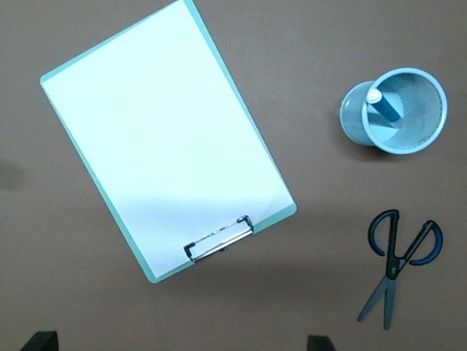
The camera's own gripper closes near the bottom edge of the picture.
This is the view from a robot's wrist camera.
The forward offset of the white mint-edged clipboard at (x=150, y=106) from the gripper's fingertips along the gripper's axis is 39.7 cm.
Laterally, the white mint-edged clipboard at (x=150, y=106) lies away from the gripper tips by 6.8 cm left.
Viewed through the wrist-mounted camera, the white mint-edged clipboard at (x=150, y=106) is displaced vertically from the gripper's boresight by 12.3 cm up.
